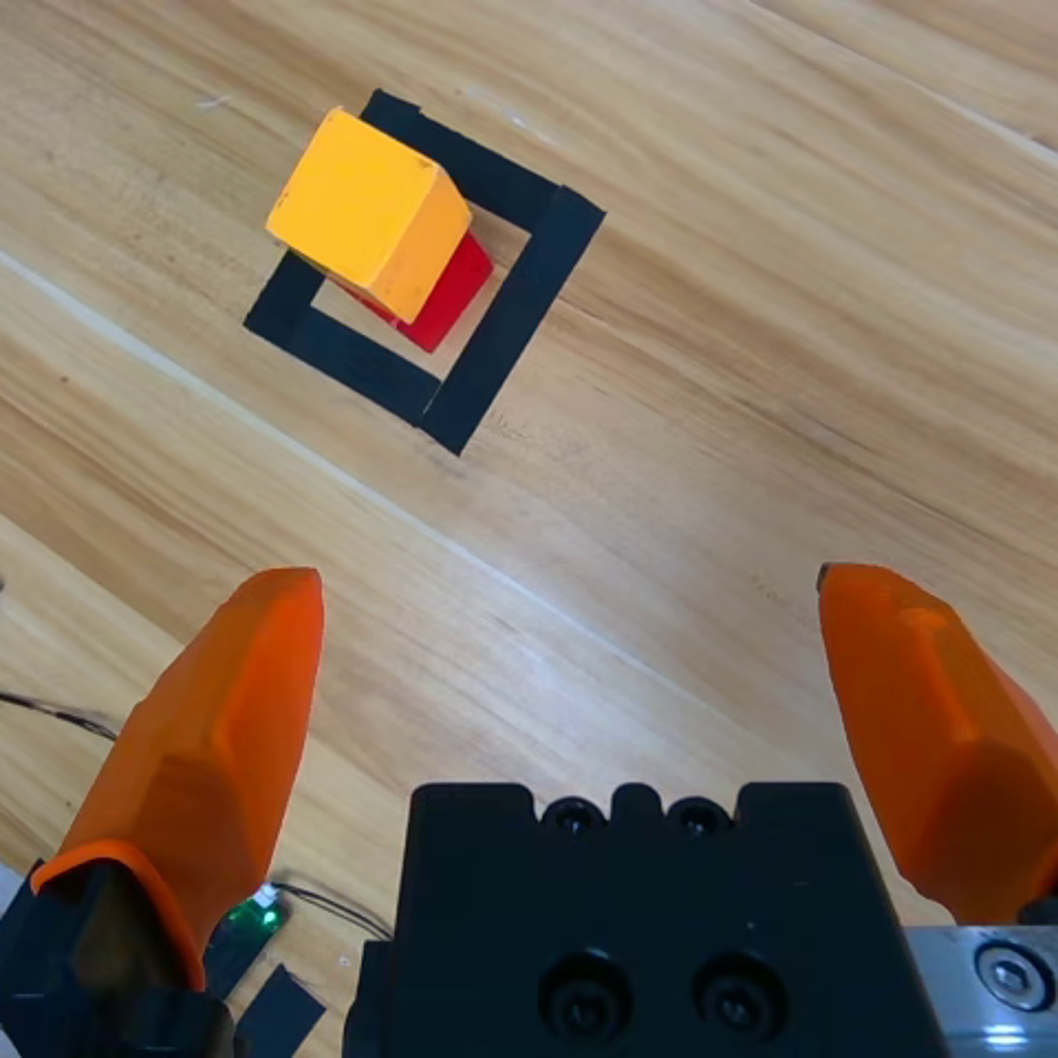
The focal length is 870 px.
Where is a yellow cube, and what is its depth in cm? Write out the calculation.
Position in the image: (369, 208)
Opposite edges: (297, 170), (449, 259)
Span in pixels = √((449 - 297)² + (259 - 170)²) = 176 px
Physical span ≈ 5.0 cm
Depth = focal length · physical span / span in pixels = 870 · 5.0 / 176 = 24.7 cm
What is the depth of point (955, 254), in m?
0.287
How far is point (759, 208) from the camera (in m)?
0.299
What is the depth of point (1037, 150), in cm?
28.3
